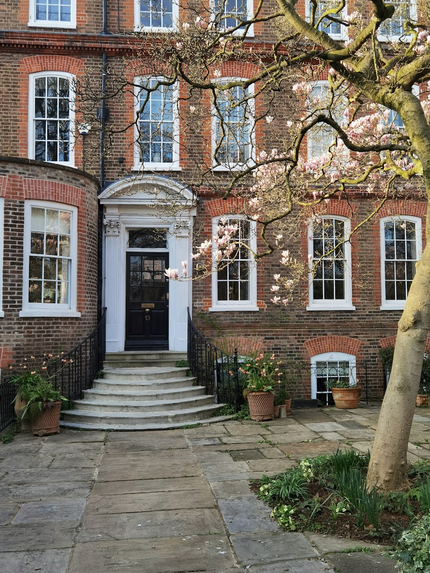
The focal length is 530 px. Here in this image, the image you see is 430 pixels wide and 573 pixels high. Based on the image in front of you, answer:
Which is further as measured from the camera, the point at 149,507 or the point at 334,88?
the point at 334,88

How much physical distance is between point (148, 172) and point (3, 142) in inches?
125

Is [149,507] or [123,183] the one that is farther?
[123,183]

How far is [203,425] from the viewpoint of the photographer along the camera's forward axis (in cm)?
899

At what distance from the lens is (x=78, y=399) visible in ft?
32.3

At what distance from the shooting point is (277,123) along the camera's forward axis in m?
12.1

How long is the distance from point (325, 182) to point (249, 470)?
750 cm

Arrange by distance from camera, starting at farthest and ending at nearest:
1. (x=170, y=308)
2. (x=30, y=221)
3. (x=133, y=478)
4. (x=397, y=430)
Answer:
(x=170, y=308) > (x=30, y=221) > (x=133, y=478) > (x=397, y=430)

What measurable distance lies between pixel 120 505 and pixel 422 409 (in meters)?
7.63

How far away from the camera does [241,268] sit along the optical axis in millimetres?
12066

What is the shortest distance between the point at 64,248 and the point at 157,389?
10.9ft

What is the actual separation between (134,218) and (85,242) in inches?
55.6

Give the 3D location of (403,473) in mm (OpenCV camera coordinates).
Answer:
(1771, 1760, 4948)

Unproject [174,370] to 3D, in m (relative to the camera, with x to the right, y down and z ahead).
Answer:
(-0.78, 1.65, 10.33)

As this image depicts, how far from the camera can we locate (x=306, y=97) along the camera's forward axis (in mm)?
8031

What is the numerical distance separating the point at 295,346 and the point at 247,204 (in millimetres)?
3304

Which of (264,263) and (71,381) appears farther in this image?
(264,263)

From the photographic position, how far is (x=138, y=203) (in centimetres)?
1137

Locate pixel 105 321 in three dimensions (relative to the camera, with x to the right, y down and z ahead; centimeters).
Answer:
(-233, 74, 1130)

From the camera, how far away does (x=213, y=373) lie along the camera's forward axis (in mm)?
10334

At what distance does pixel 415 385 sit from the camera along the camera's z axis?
16.1 feet

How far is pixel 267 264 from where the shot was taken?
11896 millimetres

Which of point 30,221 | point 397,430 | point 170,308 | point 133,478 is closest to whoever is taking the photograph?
point 397,430
